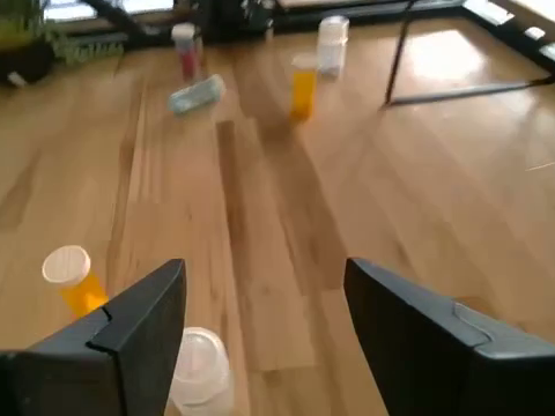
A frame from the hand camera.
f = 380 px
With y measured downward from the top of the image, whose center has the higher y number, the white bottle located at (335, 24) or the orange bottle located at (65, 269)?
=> the orange bottle
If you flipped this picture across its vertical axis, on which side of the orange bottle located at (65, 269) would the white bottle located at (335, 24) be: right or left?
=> left
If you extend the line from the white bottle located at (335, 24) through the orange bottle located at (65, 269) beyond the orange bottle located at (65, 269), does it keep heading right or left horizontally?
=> left
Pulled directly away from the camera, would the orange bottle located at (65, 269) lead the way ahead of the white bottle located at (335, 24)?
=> no
